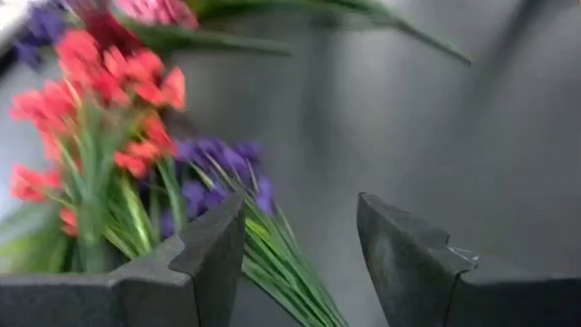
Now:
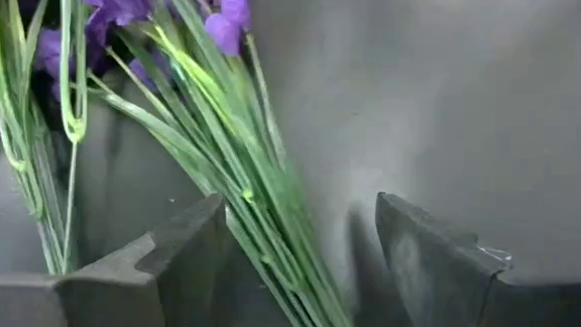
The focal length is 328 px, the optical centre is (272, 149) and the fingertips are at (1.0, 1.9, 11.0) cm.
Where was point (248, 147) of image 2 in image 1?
[288, 260]
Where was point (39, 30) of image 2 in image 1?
[157, 217]
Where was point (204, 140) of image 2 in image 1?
[265, 265]
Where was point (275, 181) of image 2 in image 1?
[307, 277]
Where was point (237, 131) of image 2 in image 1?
[281, 253]
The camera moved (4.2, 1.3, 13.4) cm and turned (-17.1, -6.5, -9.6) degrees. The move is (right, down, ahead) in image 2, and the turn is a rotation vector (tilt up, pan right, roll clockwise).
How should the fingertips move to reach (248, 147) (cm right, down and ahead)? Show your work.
Same point in image 1: (288, 260)
Lens distortion: small
Corrected for the turn = (288, 260) rotated by (17.1, 6.5, 9.6) degrees = (314, 163)
Shift in x = 314 - 248 = 66 px
Pixels from centre = 314 - 272 = 42 px
Depth = (focal length · move right - pixels from centre · move ahead) / shift = (328 · 4.2 - 42 · 13.4) / 66 = (1377.6 - 562.8) / 66 = 814.8 / 66 = 12.3 cm
Right of the camera = (x - centre x) · depth / focal length = (248 - 272) · 12.3 / 328 = -0.9 cm
Down from the camera = (y - centre y) · depth / focal length = (147 - 149) · 12.3 / 328 = -0.1 cm
From the fingertips = (right, down, depth) - fingertips = (-0.9, -0.1, 12.3) - (1.0, 1.9, 11.0) = (-1.9, -2.0, 1.3) cm
Would the fingertips close on that exact spot? no
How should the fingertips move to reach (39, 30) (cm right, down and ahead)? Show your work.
Same point in image 1: (157, 217)
Lens distortion: small
Corrected for the turn = (157, 217) rotated by (17.1, 6.5, 9.6) degrees = (197, 102)
Shift in x = 197 - 39 = 158 px
Pixels from centre = 197 - 272 = -75 px
Depth = (focal length · move right - pixels from centre · move ahead) / shift = (328 · 4.2 - (-75) · 13.4) / 158 = (1377.6 - (-1005)) / 158 = 2382.6 / 158 = 15.1 cm
Right of the camera ≈ -10.9 cm
Down from the camera ≈ -5.5 cm
From the fingertips = (right, down, depth) - fingertips = (-10.9, -5.5, 15.1) - (1.0, 1.9, 11.0) = (-11.9, -7.4, 4.1) cm
Would the fingertips close on that exact spot? no
